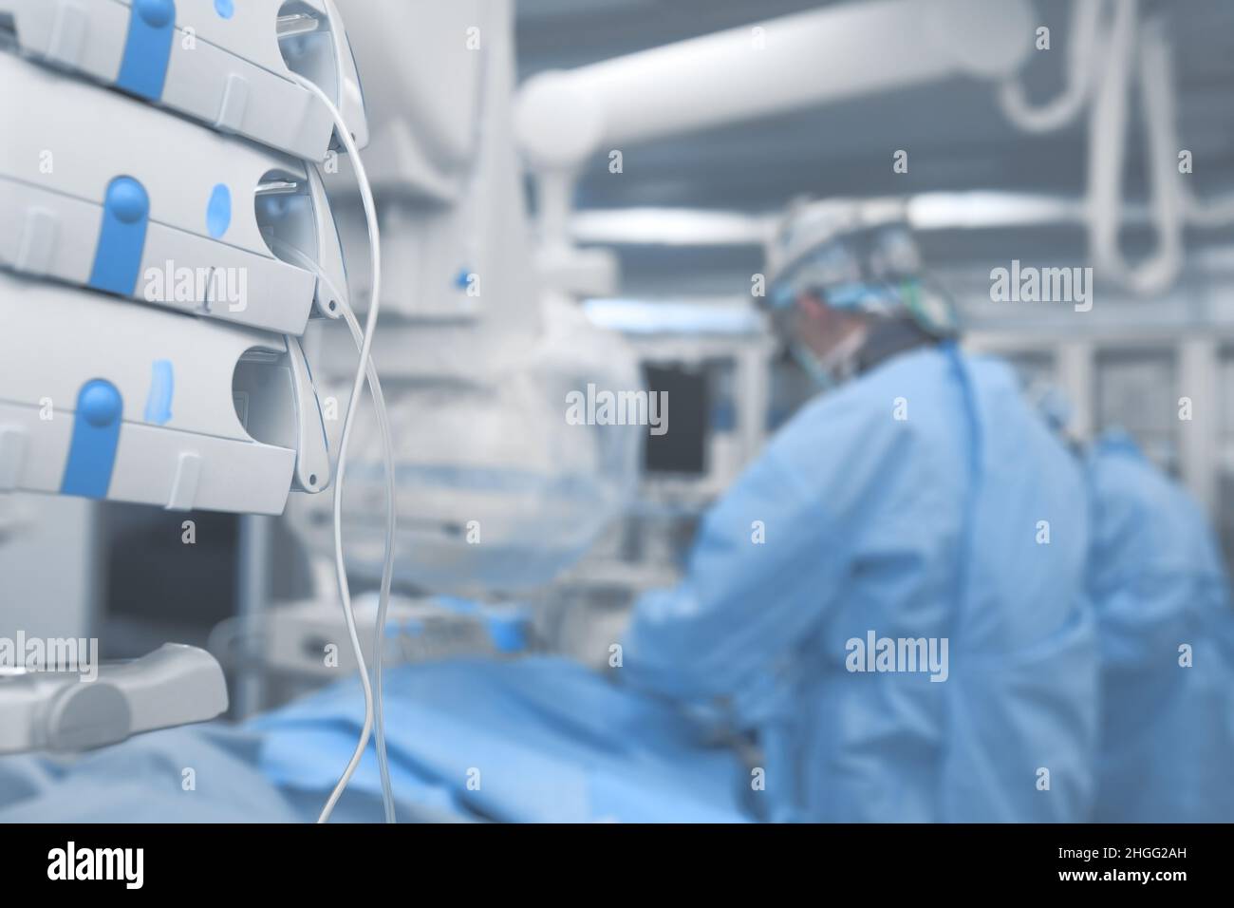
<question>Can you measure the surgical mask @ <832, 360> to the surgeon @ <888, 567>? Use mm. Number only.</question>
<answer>428</answer>
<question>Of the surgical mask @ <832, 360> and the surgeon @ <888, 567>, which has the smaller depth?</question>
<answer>surgeon</answer>
